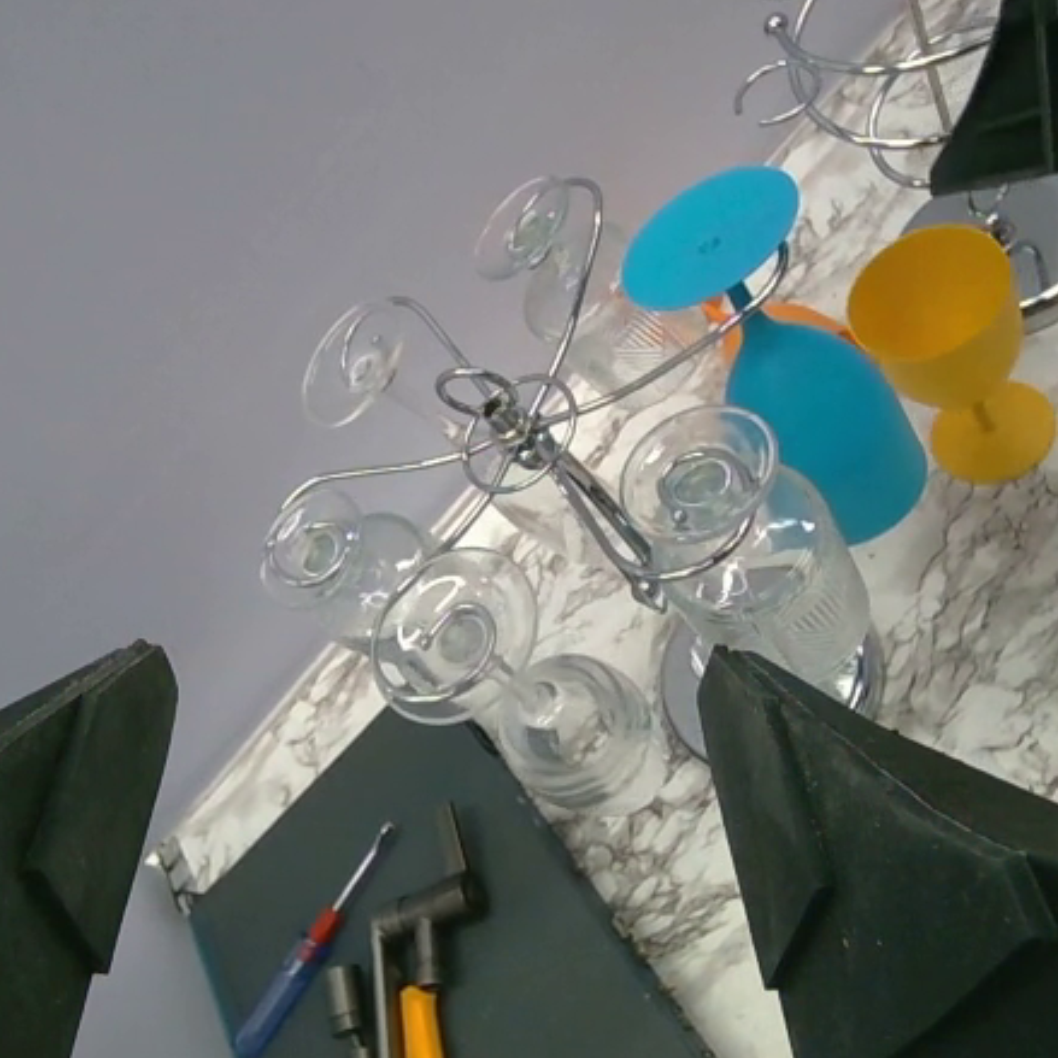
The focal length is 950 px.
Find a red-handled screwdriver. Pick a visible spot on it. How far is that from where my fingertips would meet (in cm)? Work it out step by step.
Where the fingertips would meet: pixel (434, 669), depth ≈ 14.9 cm
Red-handled screwdriver: pixel (312, 948), depth ≈ 67.3 cm
Ahead = object depth - fingertip depth = 67.3 - 14.9 = 52.4 cm
Right of the fingertips ≈ -11.2 cm
Down from the fingertips ≈ 26.7 cm
Straight-line distance = √(ahead² + right² + down²) = √(52.4² + (-11.2)² + 26.7²) = 59.9 cm
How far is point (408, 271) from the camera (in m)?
0.74
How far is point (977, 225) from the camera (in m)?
0.66
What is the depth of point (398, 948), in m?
0.64
